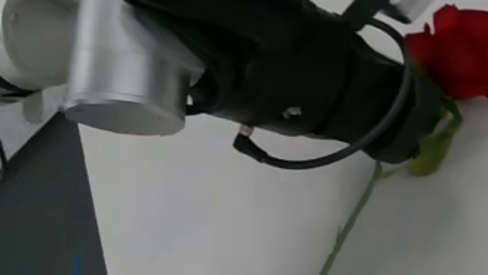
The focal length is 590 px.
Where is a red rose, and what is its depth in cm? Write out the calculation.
Location: (465, 55)
Edge pixels: (459, 9), (459, 98)
Apparent size = 98 - 9 = 89 px
Real size ≈ 6.7 cm
Distance = focal length * real size / apparent size = 590 * 6.7 / 89 = 44.4 cm
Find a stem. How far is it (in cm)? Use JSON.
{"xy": [361, 204], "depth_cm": 48.6}
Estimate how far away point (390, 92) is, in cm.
38.7
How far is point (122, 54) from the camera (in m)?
0.295
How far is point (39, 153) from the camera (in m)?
2.727
